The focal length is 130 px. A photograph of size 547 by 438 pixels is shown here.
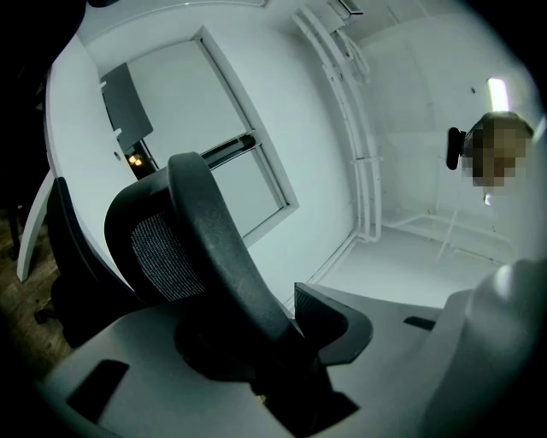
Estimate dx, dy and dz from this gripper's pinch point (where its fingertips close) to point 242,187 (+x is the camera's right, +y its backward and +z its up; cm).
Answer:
(-28.2, -101.9, 34.7)

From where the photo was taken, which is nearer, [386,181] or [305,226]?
[305,226]

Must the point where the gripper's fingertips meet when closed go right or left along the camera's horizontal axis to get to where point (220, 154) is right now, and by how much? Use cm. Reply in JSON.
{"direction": "left", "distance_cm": 45.3}

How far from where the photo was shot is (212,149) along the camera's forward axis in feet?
2.945

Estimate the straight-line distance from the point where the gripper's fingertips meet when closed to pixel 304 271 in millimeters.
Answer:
1608

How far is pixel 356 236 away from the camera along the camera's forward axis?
2016 millimetres

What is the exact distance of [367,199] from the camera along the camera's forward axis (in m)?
1.535

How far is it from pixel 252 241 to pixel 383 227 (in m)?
2.508

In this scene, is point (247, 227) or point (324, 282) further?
point (324, 282)

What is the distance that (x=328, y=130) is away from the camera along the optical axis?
1.287 m

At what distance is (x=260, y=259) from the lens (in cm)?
115.7

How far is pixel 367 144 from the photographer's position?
1.149 metres

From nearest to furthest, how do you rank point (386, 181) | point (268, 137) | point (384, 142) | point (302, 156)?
point (268, 137) < point (302, 156) < point (384, 142) < point (386, 181)

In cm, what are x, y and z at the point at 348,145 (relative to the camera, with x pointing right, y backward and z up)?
(101.3, -145.1, 101.3)

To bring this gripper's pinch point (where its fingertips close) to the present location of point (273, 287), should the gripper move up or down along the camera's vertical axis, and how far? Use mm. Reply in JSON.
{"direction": "down", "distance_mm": 682}

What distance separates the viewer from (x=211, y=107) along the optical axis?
0.792m

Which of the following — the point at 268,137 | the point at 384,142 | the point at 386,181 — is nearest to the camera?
the point at 268,137

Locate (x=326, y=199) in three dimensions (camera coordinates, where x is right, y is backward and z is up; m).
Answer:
(0.651, -1.479, 0.247)

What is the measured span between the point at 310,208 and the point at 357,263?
4.308 ft

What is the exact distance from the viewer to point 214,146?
901 mm

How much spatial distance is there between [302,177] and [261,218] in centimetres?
57.1

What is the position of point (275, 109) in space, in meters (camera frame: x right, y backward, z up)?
(0.025, -0.927, 0.974)

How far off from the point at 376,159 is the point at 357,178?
0.369 meters

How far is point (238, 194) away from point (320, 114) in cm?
130.8

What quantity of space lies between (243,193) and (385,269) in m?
2.204

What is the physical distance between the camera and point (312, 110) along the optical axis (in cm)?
111.9

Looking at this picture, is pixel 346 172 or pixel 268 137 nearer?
pixel 268 137
